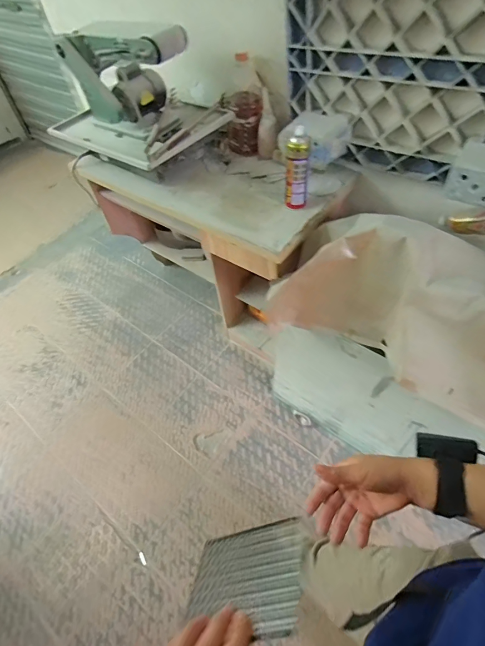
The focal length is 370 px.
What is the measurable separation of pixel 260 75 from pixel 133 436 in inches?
53.47

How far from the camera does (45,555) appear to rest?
123.7cm

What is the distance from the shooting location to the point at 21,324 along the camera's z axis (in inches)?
72.98

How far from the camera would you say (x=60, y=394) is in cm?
158.8

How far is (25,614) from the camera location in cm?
114.7

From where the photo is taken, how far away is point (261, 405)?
1.484 meters

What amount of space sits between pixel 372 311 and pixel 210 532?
892 millimetres

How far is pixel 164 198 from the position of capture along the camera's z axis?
1136 mm

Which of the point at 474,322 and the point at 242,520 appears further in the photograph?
the point at 242,520

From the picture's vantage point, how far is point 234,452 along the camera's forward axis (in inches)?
53.90

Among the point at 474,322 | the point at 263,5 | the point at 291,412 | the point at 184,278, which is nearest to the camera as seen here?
the point at 474,322

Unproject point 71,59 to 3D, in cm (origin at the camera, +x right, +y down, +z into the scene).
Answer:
(-51.3, -79.2, 109.7)

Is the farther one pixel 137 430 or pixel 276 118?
pixel 137 430

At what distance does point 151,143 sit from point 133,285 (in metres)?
0.948

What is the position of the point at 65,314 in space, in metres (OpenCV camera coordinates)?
(-0.913, -0.044, 1.882)

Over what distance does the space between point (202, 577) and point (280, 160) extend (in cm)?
117.3

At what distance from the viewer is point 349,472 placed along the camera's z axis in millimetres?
437

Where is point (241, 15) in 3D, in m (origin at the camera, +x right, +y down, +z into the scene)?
(-0.002, -0.904, 1.075)

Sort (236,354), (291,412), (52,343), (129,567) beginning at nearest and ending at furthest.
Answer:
(129,567)
(291,412)
(236,354)
(52,343)

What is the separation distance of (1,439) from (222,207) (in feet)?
4.245

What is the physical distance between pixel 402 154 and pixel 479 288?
1.523ft

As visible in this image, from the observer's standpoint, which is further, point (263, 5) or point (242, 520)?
point (242, 520)

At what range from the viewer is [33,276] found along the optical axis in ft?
6.461
